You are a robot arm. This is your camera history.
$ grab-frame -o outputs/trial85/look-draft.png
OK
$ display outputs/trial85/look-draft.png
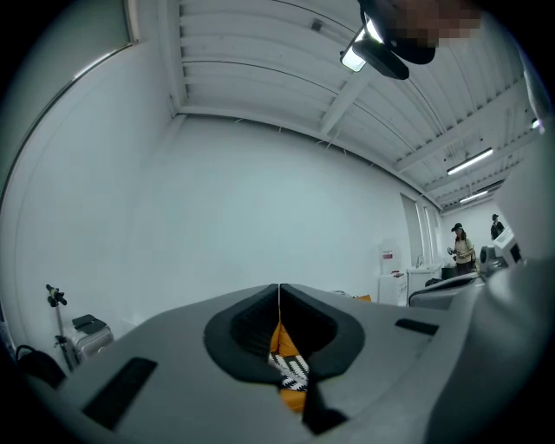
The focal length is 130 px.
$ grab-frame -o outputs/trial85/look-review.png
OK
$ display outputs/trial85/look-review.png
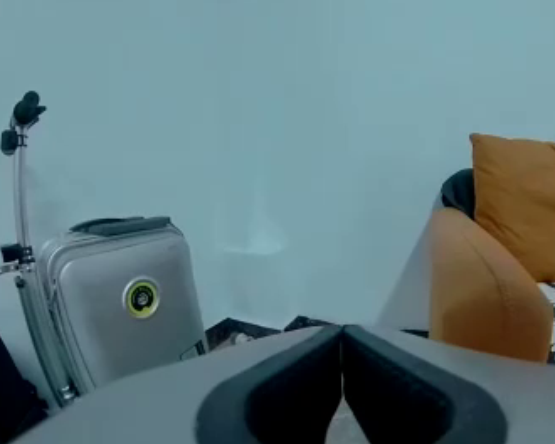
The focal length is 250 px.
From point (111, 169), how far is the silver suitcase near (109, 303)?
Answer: 0.41 metres
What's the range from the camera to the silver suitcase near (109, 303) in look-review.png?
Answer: 0.44 metres
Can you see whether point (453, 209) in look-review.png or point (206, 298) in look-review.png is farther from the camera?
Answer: point (206, 298) in look-review.png
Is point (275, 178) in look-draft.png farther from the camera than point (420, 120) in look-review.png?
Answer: yes
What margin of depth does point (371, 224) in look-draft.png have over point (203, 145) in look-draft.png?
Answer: 0.43 metres
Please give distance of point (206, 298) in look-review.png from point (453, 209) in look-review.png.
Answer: 0.91 metres
